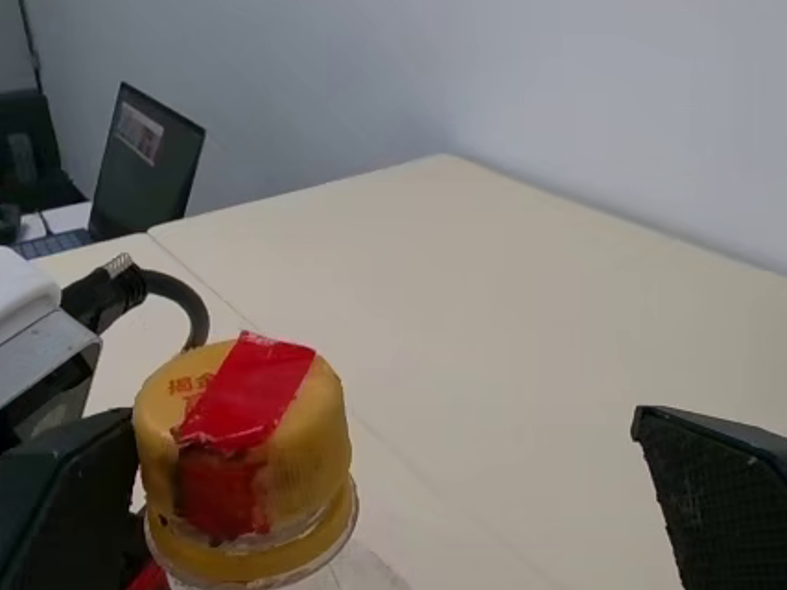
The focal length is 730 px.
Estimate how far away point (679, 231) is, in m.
0.66
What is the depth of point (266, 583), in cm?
9.4
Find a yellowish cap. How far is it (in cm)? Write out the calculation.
Location: (286, 480)
Edge pixels: (142, 474), (349, 448)
Size in pixels = sqrt((349 - 142)**2 + (474 - 448)**2) = 209 px
Real size ~ 2.6 cm
Distance from the camera = focal length * real size / size in pixels = 730 * 2.6 / 209 = 9.1 cm
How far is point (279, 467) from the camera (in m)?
0.09
